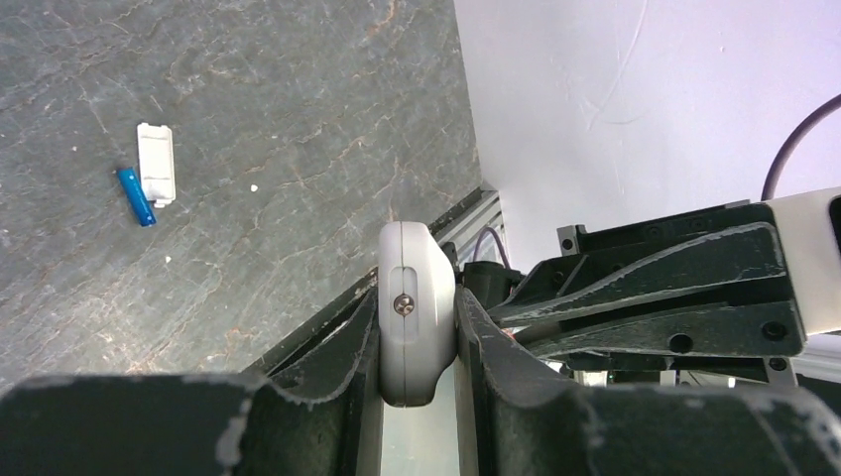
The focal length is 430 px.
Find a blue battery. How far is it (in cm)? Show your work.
Pixel: (127, 176)
Endpoints: (123, 168), (149, 225)
Apparent span = sqrt((149 - 123)^2 + (225 - 168)^2) = 63 px
Actual span: about 4.3 cm
Distance from the camera = focal length * actual span / apparent span = 430 * 4.3 / 63 = 29.3 cm
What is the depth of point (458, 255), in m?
0.723
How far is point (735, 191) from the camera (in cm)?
64.0
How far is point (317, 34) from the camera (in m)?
0.450
